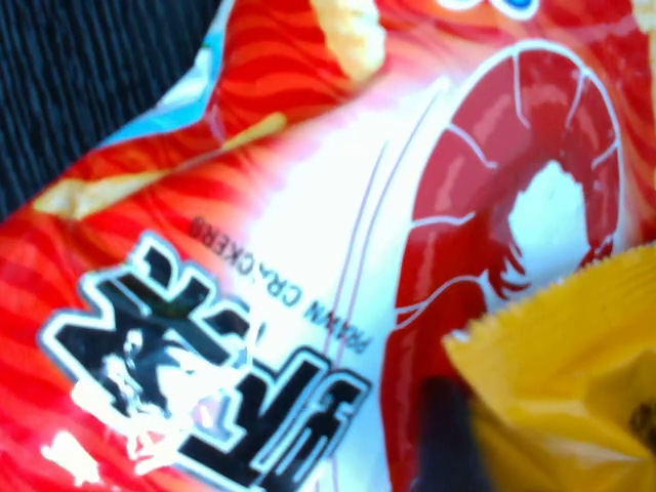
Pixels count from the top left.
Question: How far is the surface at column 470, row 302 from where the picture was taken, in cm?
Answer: 11.8

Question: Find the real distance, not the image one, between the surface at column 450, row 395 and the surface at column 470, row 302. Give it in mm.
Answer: 20

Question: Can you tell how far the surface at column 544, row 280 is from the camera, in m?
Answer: 0.127

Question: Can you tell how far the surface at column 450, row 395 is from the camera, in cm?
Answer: 10.6

